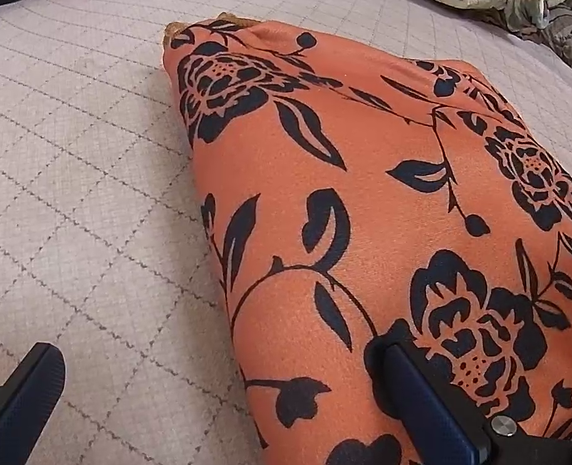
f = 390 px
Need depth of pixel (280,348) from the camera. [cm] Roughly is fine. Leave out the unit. 10
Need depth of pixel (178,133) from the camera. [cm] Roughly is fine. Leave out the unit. 21
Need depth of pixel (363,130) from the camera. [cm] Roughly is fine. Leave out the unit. 14
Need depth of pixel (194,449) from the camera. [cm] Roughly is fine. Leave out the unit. 11
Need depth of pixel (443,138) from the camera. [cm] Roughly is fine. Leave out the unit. 16
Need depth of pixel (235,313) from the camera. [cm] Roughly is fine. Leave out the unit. 11
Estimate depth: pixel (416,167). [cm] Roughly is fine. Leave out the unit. 14
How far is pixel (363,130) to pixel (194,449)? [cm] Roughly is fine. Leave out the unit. 13
